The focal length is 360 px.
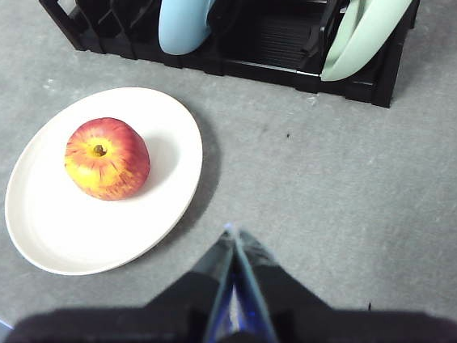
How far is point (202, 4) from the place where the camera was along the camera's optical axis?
1.025 ft

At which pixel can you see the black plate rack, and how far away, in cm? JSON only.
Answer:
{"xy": [268, 43], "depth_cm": 41.0}

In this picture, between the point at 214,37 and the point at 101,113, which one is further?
the point at 101,113

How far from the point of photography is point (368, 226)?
296 millimetres

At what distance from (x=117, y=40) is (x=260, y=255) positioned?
0.41 m

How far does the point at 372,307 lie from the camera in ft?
0.88

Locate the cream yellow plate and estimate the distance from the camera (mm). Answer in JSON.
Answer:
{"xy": [59, 234], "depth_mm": 347}

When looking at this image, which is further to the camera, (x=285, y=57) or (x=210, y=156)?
(x=285, y=57)

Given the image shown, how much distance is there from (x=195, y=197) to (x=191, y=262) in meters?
0.06

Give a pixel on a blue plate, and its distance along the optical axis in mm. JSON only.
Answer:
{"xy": [189, 10], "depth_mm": 304}

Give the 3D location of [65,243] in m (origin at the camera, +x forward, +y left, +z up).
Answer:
(0.340, 0.150, -0.066)

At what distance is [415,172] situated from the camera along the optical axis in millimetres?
307

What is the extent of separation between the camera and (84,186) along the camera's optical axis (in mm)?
314

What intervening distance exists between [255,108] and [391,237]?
0.589 ft

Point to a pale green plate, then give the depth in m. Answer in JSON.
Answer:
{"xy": [367, 22], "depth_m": 0.233}

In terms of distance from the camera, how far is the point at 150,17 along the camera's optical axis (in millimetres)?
461

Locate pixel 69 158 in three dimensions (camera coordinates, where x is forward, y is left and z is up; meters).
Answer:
(0.310, 0.133, 0.011)

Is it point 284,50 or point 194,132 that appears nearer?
point 194,132

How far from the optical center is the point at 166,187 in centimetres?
35.3

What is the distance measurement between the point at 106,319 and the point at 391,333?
4.3 cm

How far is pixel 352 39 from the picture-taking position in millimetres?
244
